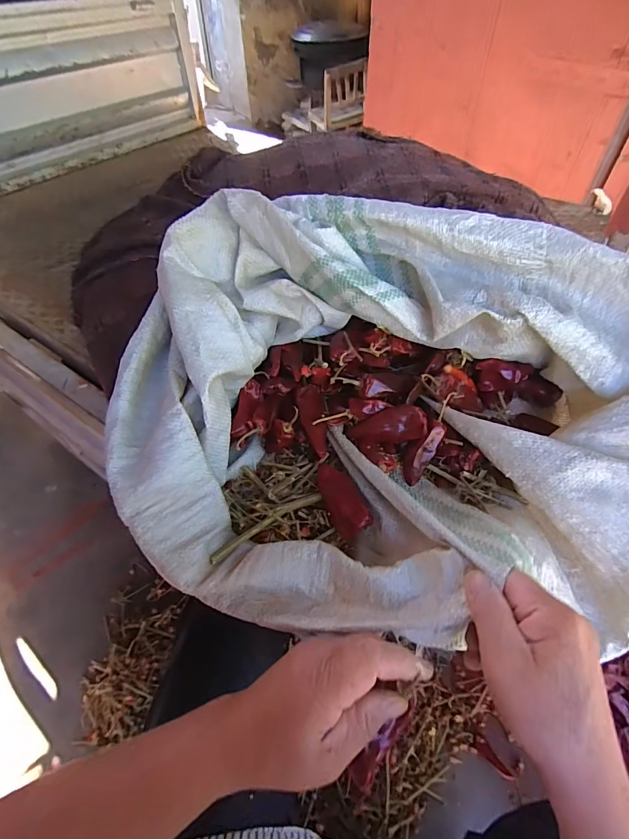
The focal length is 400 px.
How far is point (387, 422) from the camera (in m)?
0.433
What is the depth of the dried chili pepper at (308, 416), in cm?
45.1
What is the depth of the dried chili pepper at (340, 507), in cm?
38.3
